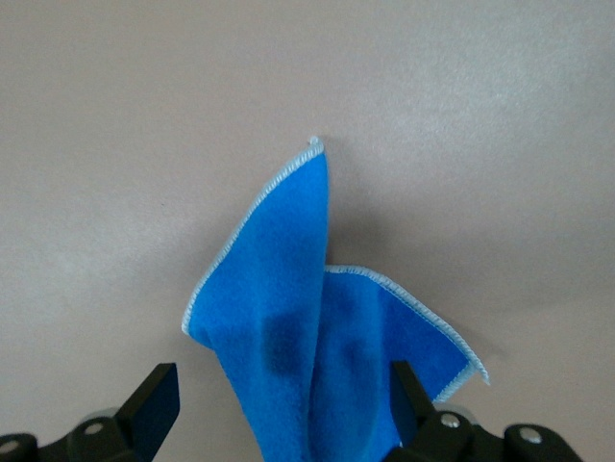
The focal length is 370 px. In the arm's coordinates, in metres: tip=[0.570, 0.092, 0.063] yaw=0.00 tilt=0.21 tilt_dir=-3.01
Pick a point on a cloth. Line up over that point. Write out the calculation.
Cloth: at (306, 336)
Where the gripper would land: (288, 360)
Offset right in the picture ≈ 0.006 m
Offset up in the picture ≈ 0.009 m
Picture right, in the arm's axes = (cos(yaw), sin(yaw)) = (cos(0.00), sin(0.00)) = (1.000, 0.000)
Picture up, in the arm's axes = (-sin(yaw), cos(yaw)) = (0.000, 1.000)
Move = offset right × picture right + offset up × picture up = 0.006 × (1.000, 0.000) + 0.009 × (0.000, 1.000) = (0.006, 0.009) m
Target = tip + move = (0.570, 0.092) + (0.006, 0.009) = (0.576, 0.101) m
Distance to move = √(0.006² + 0.009²) = 0.011 m
Lined up already (within 0.02 m)? 0.011 < 0.02, so yes
